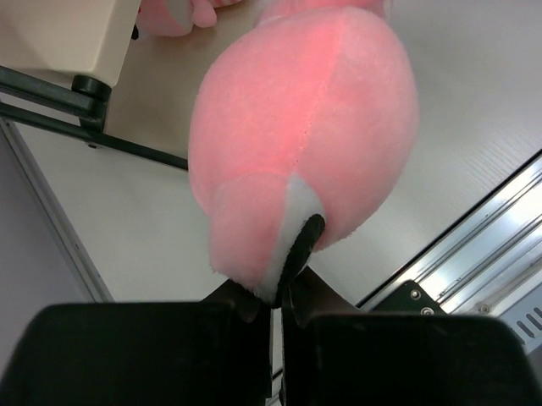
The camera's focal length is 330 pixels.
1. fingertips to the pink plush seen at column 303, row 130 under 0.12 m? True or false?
true
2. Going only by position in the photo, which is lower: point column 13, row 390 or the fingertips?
point column 13, row 390
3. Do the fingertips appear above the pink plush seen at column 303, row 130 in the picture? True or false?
false
